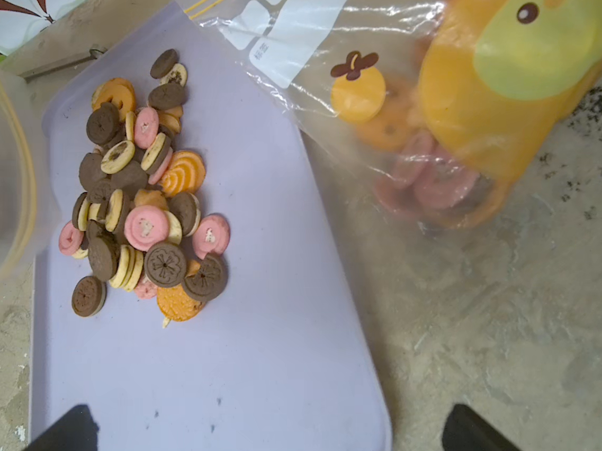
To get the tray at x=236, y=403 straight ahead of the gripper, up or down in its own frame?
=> down
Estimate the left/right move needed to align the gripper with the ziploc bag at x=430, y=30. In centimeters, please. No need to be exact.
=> right: 7 cm
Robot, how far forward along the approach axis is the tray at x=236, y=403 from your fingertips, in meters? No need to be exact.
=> 0.08 m
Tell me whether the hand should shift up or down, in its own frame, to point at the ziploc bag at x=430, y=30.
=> up
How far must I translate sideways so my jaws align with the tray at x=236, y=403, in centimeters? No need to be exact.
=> left: 2 cm
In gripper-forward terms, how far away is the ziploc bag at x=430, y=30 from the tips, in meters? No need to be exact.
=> 0.12 m
